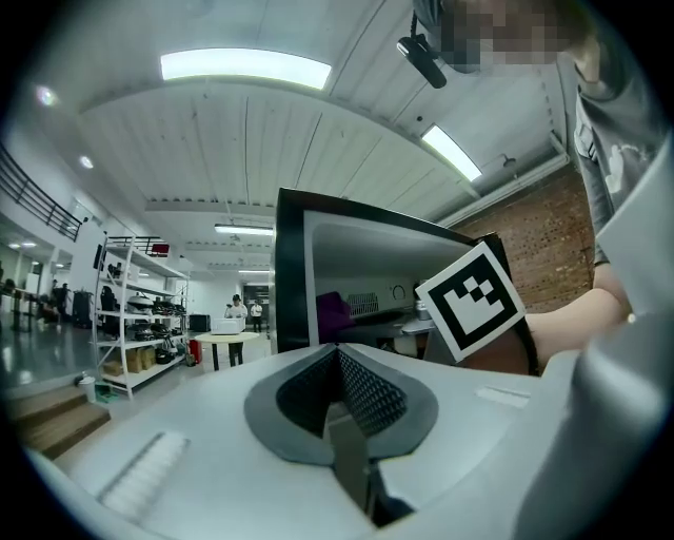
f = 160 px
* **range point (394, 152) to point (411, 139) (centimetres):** 31
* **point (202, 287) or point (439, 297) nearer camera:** point (439, 297)
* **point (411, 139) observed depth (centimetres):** 137
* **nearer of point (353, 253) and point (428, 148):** point (353, 253)
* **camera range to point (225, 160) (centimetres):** 146
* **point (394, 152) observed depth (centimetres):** 166
